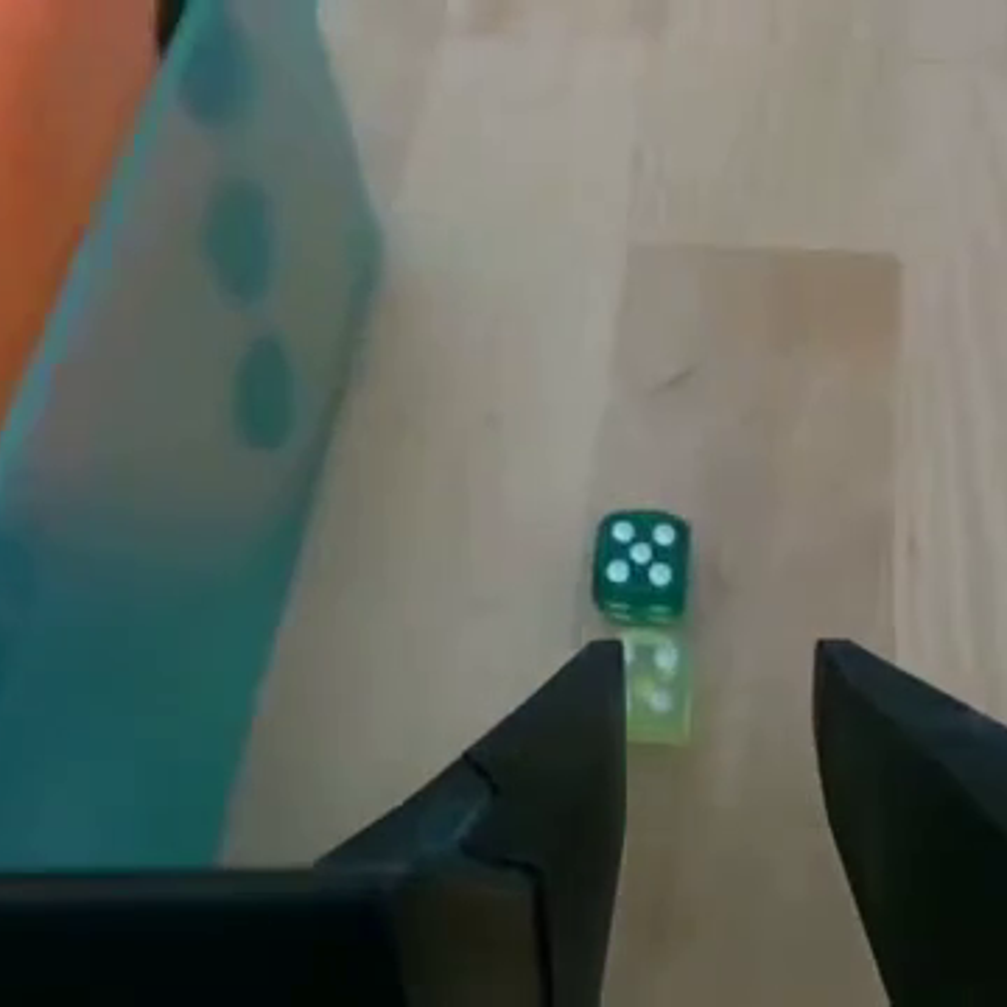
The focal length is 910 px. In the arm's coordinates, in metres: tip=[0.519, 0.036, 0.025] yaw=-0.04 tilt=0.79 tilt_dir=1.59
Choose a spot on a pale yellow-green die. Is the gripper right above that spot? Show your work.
Pale yellow-green die: pixel (655, 689)
Spot straight below the gripper: (715, 708)
Error right in the image: about -0.008 m
Error up in the image: about 0.003 m
Image right, in the arm's axes = (cos(yaw), sin(yaw)) = (cos(-0.04), sin(-0.04)) = (0.999, -0.040)
Image up, in the arm's axes = (-sin(yaw), cos(yaw)) = (0.040, 0.999)
Move = error right * image right + error up * image up = -0.008 * (0.999, -0.040) + 0.003 * (0.040, 0.999) = (-0.008, 0.003) m
New position = tip + move = (0.519, 0.036) + (-0.008, 0.003) = (0.511, 0.039) m
Length of the move = sqrt((-0.008)^2 + 0.003^2) = 0.009 m
Lined up (within 0.02 m)? 0.009 < 0.02, so yes
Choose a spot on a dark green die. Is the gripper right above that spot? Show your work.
Dark green die: pixel (641, 563)
Spot straight below the gripper: (715, 708)
Error right in the image: about -0.010 m
Error up in the image: about 0.019 m
Image right, in the arm's axes = (cos(yaw), sin(yaw)) = (cos(-0.04), sin(-0.04)) = (0.999, -0.040)
Image up, in the arm's axes = (-sin(yaw), cos(yaw)) = (0.040, 0.999)
Move = error right * image right + error up * image up = -0.010 * (0.999, -0.040) + 0.019 * (0.040, 0.999) = (-0.009, 0.019) m
New position = tip + move = (0.519, 0.036) + (-0.009, 0.019) = (0.510, 0.055) m
Length of the move = sqrt((-0.009)^2 + 0.019^2) = 0.021 m
Lined up (within 0.02 m)? 0.021 >= 0.02, so no
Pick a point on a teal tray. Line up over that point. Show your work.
Teal tray: pixel (155, 563)
Spot straight below the gripper: (715, 708)
Error right in the image: about -0.063 m
Error up in the image: about 0.009 m
Image right, in the arm's axes = (cos(yaw), sin(yaw)) = (cos(-0.04), sin(-0.04)) = (0.999, -0.040)
Image up, in the arm's axes = (-sin(yaw), cos(yaw)) = (0.040, 0.999)
Move = error right * image right + error up * image up = -0.063 * (0.999, -0.040) + 0.009 * (0.040, 0.999) = (-0.063, 0.012) m
New position = tip + move = (0.519, 0.036) + (-0.063, 0.012) = (0.456, 0.048) m
Length of the move = sqrt((-0.063)^2 + 0.012^2) = 0.064 m
Lined up already (within 0.02 m)? 0.064 >= 0.02, so no
